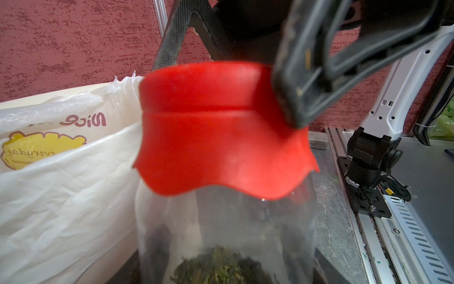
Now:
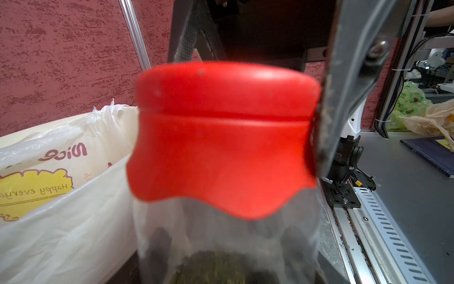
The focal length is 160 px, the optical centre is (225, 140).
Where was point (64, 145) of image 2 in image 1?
[84, 112]
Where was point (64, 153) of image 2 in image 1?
[84, 120]
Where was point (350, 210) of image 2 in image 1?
[378, 219]
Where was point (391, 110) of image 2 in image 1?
[437, 114]
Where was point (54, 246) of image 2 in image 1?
[60, 206]
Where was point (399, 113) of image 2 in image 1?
[447, 118]
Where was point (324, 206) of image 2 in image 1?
[347, 210]
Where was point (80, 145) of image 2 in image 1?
[100, 114]
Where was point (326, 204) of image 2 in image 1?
[350, 209]
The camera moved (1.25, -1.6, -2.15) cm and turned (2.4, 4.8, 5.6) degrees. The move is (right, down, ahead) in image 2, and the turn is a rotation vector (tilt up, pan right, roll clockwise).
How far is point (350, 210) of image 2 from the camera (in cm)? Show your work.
Same point in image 1: (378, 219)
Lens distortion: small, but non-square pixels can throw off triangulation
Depth ~ 40.0 cm
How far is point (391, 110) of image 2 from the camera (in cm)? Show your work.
Same point in image 1: (437, 114)
Lens distortion: small
Without the rotation = (437, 114) rotated by (-2.4, -4.8, -5.6) degrees = (400, 105)
Disparity in x = 400 - 391 = 9 px, too small to triangulate
Depth ~ 61.0 cm
